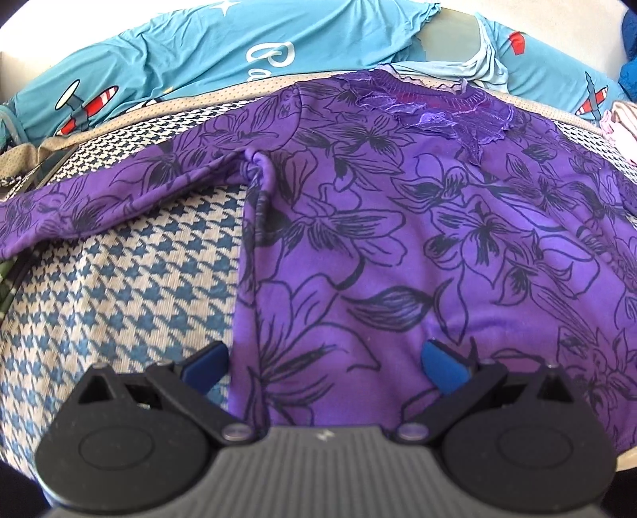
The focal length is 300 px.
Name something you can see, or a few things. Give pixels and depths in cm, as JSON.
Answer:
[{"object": "blue-and-cream houndstooth woven cover", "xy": [119, 287], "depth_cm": 17.9}]

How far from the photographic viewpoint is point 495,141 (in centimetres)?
29.5

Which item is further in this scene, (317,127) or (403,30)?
(403,30)

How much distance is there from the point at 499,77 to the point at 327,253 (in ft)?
1.748

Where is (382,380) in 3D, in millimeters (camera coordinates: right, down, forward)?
(27, 50, 132)

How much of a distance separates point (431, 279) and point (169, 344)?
162mm

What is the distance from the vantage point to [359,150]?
266mm

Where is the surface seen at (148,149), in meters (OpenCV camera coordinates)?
(-0.205, -0.145, 0.278)

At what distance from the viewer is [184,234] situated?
0.705 ft

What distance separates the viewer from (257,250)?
19.0cm

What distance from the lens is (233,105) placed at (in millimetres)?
366

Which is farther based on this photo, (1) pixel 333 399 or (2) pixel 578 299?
(2) pixel 578 299

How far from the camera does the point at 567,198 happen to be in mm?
237

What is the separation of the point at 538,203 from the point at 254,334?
282 millimetres

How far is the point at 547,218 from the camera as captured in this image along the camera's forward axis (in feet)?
0.657

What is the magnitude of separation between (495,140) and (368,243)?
253mm

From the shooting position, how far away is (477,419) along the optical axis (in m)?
0.060

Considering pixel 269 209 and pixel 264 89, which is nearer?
pixel 269 209
